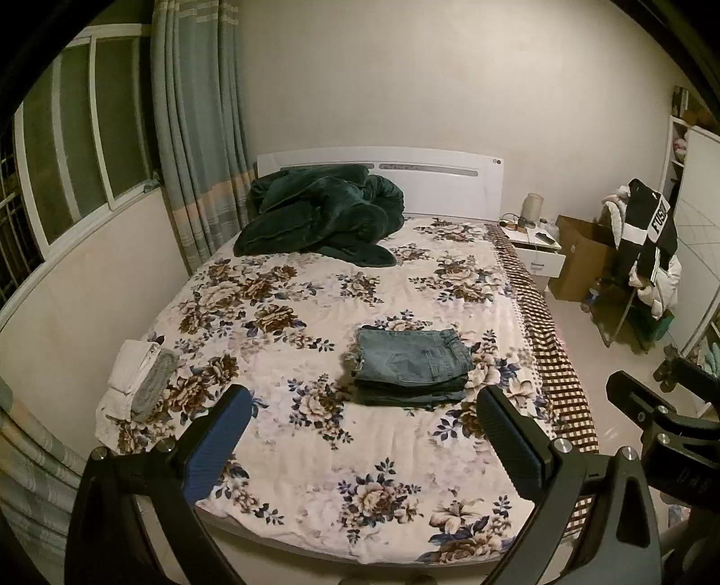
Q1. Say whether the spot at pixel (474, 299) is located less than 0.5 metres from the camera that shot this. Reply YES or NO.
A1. NO

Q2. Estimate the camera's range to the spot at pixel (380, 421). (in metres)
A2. 0.714 metres

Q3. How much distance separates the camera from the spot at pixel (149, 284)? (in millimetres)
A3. 1212 millimetres

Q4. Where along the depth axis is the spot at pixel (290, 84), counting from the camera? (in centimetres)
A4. 147.0 centimetres

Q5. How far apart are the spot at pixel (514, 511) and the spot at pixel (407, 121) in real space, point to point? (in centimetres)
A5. 209.5 centimetres

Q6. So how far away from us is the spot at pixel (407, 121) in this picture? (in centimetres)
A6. 156.9 centimetres

